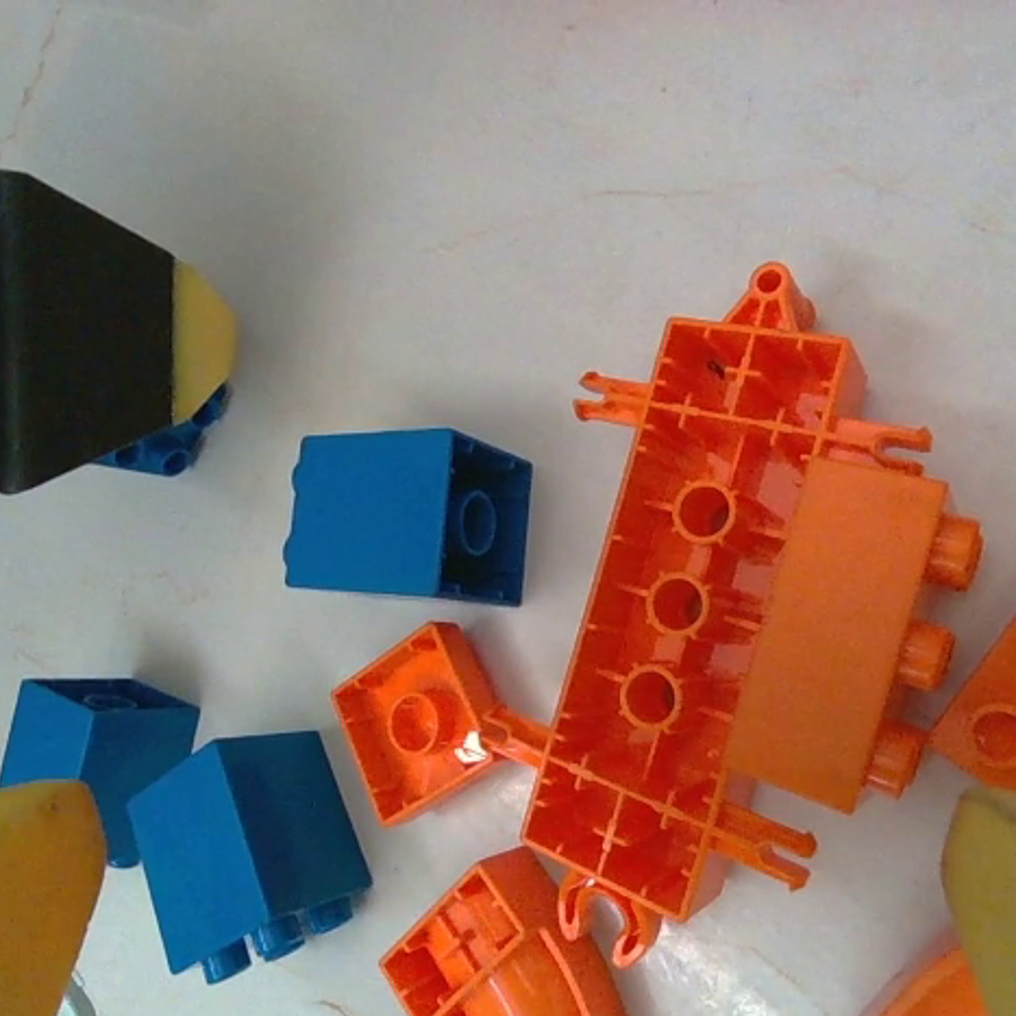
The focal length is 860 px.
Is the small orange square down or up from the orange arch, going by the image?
Up.
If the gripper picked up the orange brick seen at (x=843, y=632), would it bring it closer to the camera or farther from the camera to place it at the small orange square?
Farther.
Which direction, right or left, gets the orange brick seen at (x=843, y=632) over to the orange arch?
Left.
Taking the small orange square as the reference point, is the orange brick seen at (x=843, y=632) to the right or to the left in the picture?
Right.
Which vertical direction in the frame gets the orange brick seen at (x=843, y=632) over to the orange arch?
Down.
